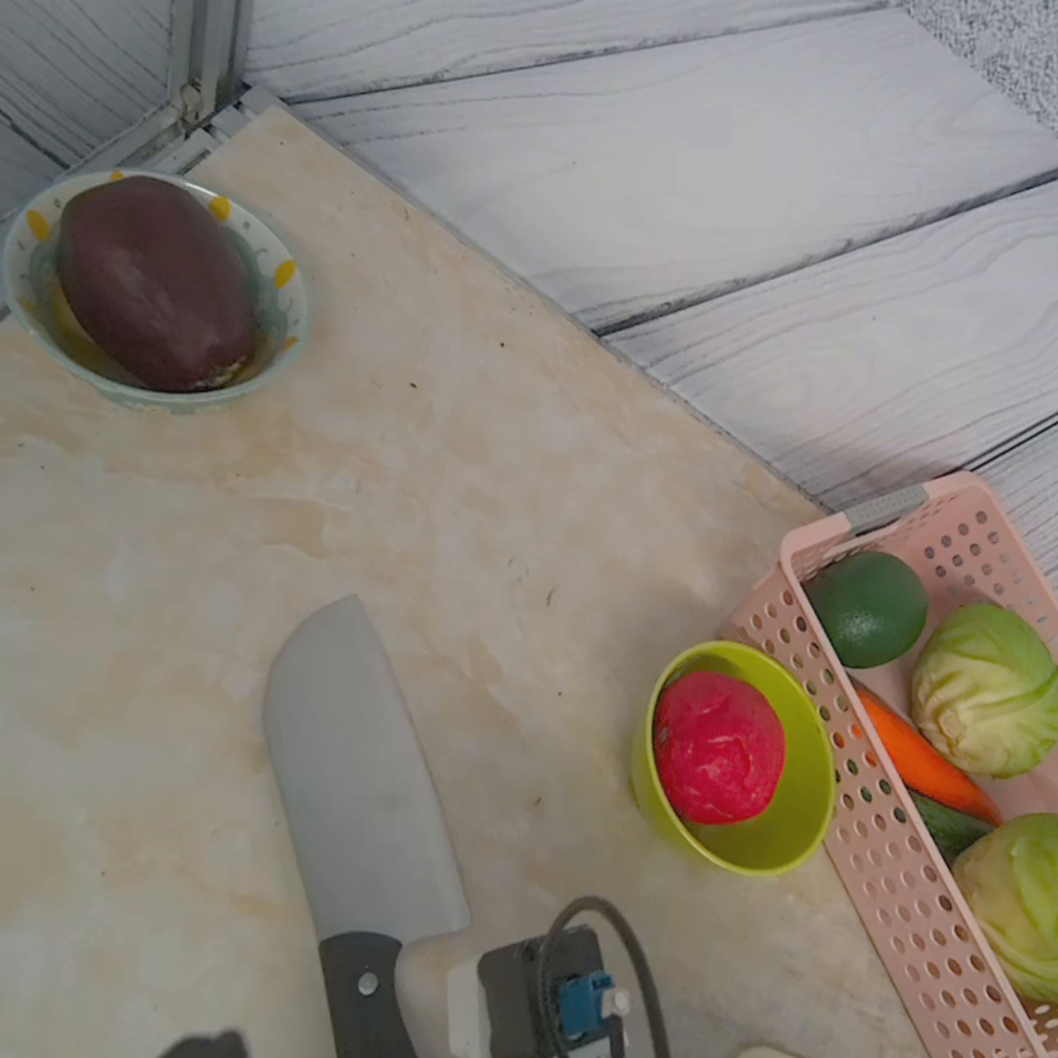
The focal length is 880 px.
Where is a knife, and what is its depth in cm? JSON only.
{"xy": [374, 855], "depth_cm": 37.7}
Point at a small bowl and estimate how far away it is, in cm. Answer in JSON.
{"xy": [253, 239], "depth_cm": 42.9}
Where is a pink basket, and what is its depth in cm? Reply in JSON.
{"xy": [993, 1041], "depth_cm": 42.6}
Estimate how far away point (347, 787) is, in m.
0.382
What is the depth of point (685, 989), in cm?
42.1
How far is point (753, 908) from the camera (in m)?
0.457
